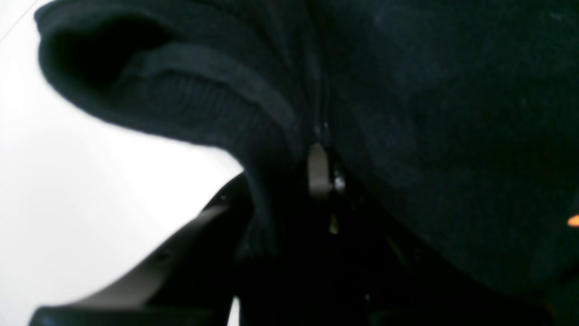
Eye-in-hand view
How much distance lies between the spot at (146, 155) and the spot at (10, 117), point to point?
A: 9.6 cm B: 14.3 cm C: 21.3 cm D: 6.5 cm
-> A
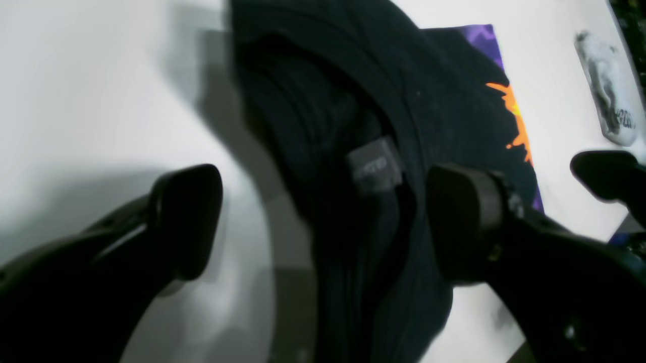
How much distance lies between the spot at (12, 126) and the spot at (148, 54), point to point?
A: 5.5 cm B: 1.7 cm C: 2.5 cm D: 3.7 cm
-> A
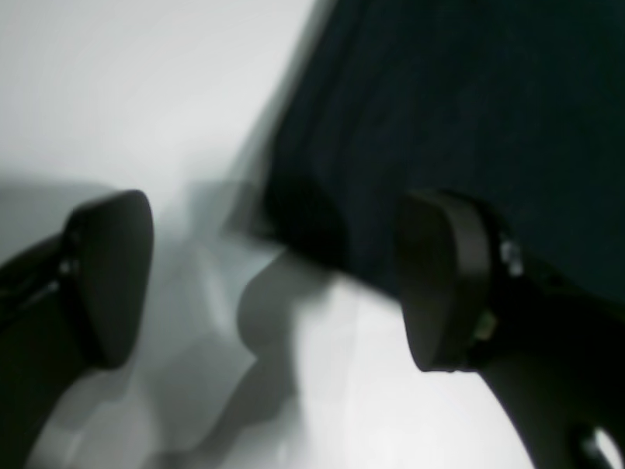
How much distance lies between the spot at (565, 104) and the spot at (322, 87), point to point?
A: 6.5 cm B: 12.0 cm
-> B
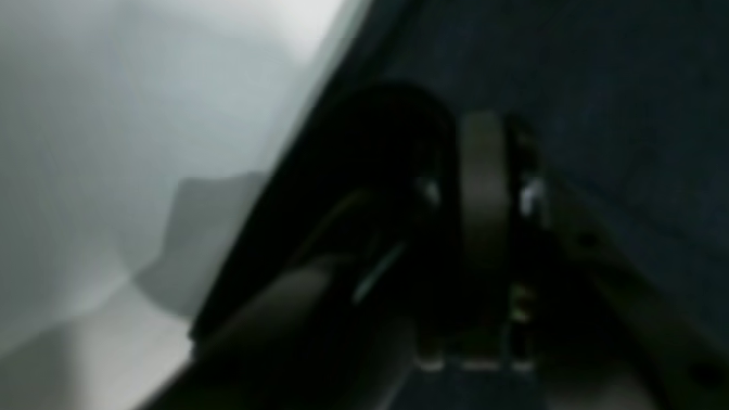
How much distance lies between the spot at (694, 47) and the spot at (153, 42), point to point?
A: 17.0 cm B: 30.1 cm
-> A
